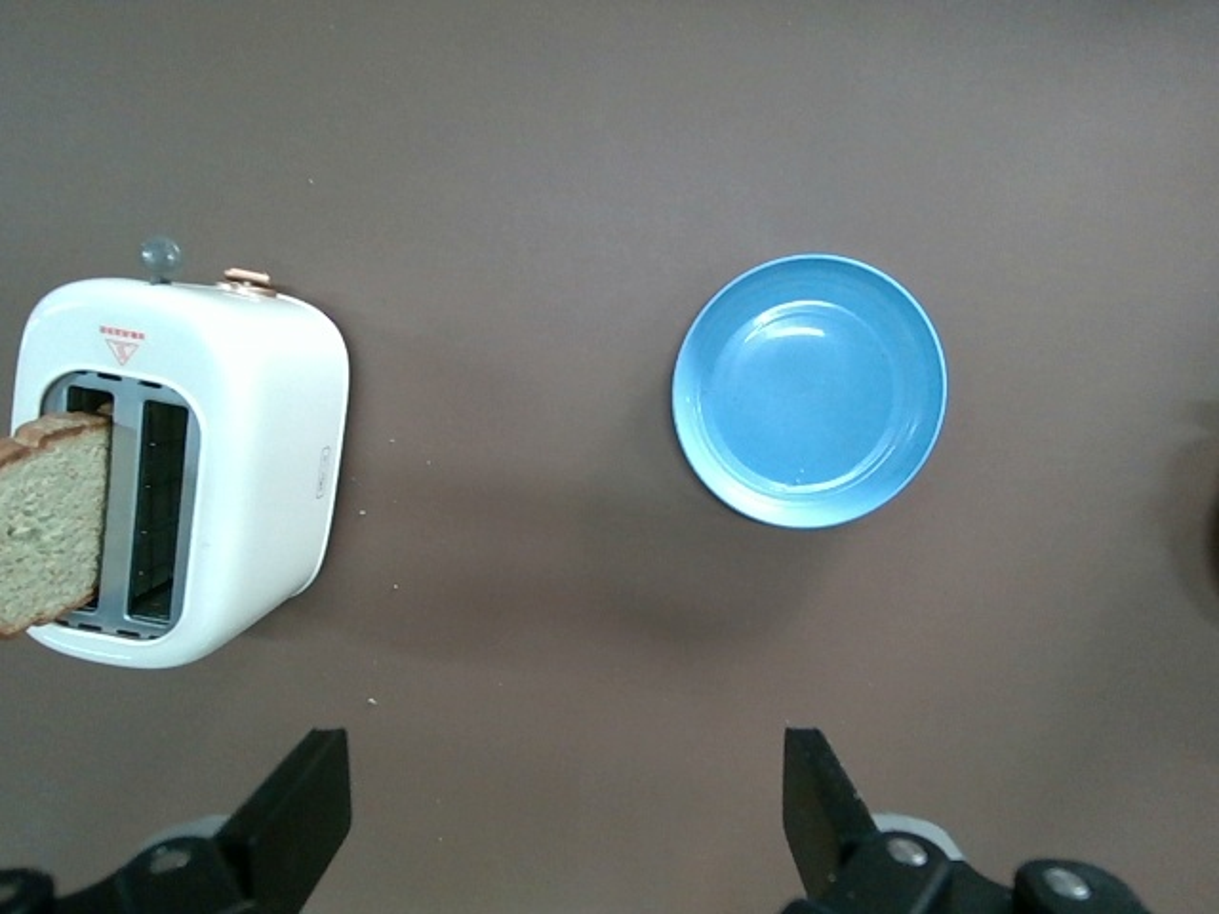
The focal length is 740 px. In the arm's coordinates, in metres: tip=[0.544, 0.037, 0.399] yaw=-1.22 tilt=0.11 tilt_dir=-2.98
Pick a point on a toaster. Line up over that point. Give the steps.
Toaster: pixel (183, 467)
Going straight down, the gripper lands at: (612, 443)
Offset right in the picture: about -0.233 m
Offset up in the picture: about 0.017 m, ignoring height (the point only appears below the landing spot because of the viewpoint)
Picture right, in the arm's axes = (cos(yaw), sin(yaw)) = (cos(-1.22), sin(-1.22)) = (0.344, -0.939)
Picture up, in the arm's axes = (-sin(yaw), cos(yaw)) = (0.939, 0.344)
Move = offset right * picture right + offset up * picture up = -0.233 * (0.344, -0.939) + 0.017 * (0.939, 0.344) = (-0.064, 0.225) m
Target = tip + move = (0.544, 0.037) + (-0.064, 0.225) = (0.480, 0.262) m
Distance to move = sqrt((-0.064)^2 + 0.225^2) = 0.234 m
Lined up already (within 0.02 m)? 0.234 >= 0.02, so no
